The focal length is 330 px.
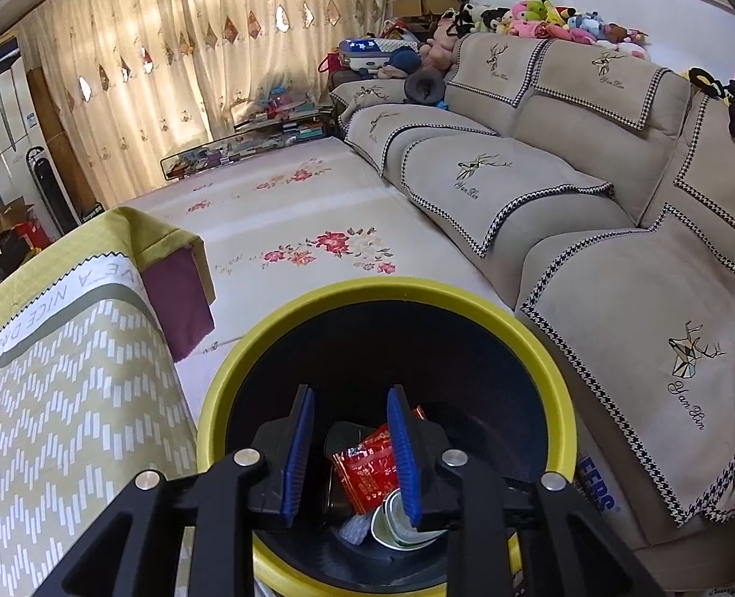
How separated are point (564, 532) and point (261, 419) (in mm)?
216

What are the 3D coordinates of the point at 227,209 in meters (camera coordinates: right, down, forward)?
(-0.658, -0.431, 1.431)

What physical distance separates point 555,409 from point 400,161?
3.985ft

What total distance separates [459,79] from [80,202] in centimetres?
274.1

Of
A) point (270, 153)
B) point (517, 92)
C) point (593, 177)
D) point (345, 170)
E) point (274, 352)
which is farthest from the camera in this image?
point (270, 153)

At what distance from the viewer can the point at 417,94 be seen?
159.6cm

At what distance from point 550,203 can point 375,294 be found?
69.7 cm

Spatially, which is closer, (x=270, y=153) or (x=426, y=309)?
(x=426, y=309)

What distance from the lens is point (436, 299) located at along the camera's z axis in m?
0.244

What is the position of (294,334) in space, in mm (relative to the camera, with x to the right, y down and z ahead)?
(-54, 27, 240)

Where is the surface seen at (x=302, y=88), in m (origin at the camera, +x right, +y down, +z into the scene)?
(-0.482, -1.660, 2.177)

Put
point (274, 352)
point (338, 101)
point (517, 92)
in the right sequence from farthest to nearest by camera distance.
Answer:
point (338, 101) → point (517, 92) → point (274, 352)

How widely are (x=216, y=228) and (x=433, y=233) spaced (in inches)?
35.75

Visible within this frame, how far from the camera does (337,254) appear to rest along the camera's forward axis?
1.072 m

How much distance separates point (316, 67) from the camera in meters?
2.071

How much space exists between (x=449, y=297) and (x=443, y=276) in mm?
738

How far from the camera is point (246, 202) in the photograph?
1461mm

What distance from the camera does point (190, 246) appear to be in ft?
1.455

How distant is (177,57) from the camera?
5.403 feet

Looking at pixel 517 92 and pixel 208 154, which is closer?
pixel 517 92

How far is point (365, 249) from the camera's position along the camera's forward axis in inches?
42.54

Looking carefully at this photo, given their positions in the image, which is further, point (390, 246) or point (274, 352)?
point (390, 246)

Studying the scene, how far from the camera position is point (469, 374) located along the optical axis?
252 millimetres
